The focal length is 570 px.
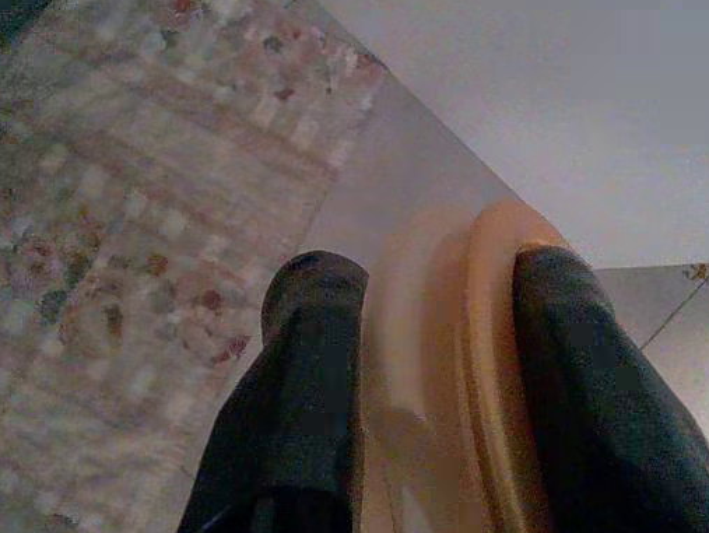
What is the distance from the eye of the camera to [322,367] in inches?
2.44

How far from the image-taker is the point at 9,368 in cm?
66.5

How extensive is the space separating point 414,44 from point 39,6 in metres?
0.439

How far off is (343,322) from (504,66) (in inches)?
16.48

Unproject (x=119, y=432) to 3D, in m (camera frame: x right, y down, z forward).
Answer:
(-0.263, 0.187, 0.662)

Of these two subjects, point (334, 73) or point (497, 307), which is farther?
point (334, 73)

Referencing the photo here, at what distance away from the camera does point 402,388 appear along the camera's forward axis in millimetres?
66

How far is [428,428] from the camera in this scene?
6.4cm

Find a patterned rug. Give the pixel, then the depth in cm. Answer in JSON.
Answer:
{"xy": [99, 270], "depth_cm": 66.3}

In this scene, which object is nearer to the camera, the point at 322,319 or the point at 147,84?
the point at 322,319

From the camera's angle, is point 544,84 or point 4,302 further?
point 4,302

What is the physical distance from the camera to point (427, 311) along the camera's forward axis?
7.3cm

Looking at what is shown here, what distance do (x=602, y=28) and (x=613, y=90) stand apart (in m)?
0.050

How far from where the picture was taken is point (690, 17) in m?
0.258

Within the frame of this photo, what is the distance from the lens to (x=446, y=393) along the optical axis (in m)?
0.065

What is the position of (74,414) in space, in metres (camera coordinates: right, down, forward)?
(-0.313, 0.166, 0.663)

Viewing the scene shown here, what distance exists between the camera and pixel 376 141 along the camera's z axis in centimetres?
65.8

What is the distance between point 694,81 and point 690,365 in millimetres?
467
